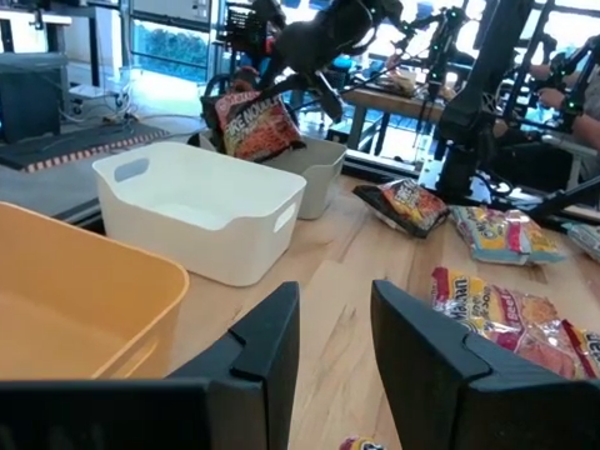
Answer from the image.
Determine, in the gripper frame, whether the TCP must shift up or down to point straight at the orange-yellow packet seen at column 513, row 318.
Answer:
down
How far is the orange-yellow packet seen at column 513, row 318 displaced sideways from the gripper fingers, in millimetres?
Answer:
right by 182
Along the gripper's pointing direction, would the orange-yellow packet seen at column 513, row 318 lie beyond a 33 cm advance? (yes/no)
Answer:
No
